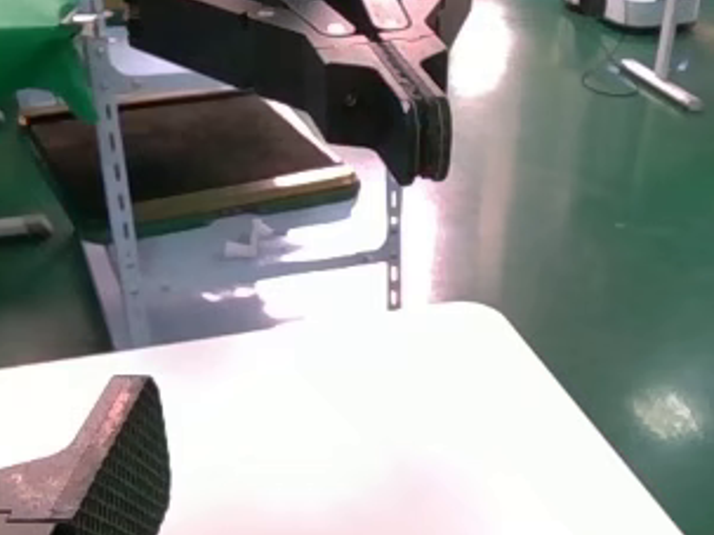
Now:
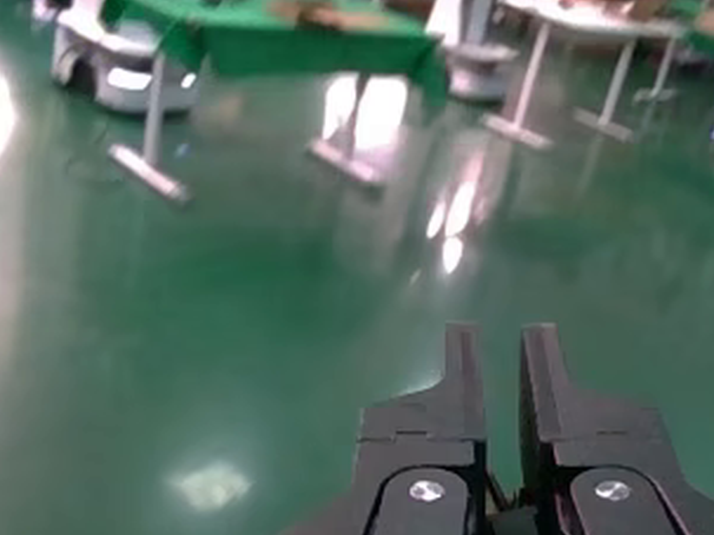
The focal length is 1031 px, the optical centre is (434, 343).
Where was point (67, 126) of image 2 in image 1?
[576, 44]
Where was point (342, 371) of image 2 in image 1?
out of view
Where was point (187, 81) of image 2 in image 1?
out of view
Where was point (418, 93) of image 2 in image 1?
out of view
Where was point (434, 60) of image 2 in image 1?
out of view
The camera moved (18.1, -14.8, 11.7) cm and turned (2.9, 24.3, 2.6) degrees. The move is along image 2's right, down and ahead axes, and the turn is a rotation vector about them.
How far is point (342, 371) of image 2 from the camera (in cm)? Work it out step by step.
Match in image 1: out of view, so can't triangulate
Depth ≈ 290.1 cm
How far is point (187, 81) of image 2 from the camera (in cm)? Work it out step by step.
Match in image 1: out of view, so can't triangulate
Depth ≈ 452.1 cm
